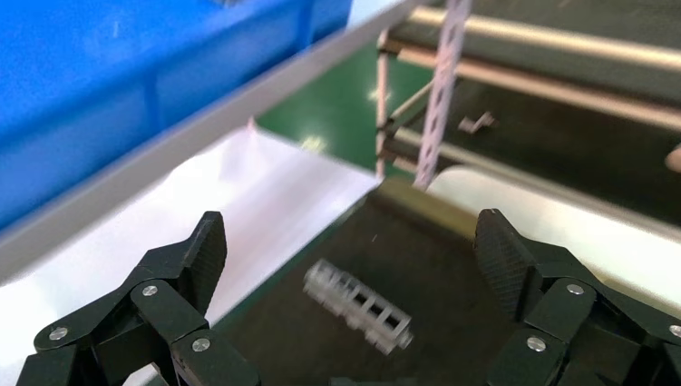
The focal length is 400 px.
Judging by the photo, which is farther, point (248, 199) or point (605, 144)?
point (605, 144)

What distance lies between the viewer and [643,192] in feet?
3.494

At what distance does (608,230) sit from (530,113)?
3.084 ft

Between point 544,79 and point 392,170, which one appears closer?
point 544,79

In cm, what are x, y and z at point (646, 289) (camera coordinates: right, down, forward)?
(36.8, 11.6, 48.1)

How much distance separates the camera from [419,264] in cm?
47.1

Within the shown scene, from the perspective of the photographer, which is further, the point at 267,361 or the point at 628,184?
the point at 628,184

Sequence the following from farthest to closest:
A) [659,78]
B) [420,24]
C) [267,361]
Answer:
[420,24] → [659,78] → [267,361]

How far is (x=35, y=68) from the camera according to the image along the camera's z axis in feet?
0.871

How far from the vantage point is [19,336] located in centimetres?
50.8

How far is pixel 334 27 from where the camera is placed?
0.978ft

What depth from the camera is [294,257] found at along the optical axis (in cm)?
49.1

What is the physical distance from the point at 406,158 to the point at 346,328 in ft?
3.035

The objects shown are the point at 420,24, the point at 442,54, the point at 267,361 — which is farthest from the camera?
the point at 420,24

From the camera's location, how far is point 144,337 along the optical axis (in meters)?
0.100

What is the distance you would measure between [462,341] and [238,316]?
238 mm

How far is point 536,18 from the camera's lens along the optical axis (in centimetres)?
109.8

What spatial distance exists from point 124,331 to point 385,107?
1245 millimetres

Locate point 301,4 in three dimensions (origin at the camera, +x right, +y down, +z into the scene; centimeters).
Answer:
(-2.4, -11.6, 24.4)

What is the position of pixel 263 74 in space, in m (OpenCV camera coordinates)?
(-0.051, -0.077, 0.258)

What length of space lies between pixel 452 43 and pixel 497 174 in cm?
68.0

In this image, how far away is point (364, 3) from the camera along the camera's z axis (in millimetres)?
347

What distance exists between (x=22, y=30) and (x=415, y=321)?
0.433 metres
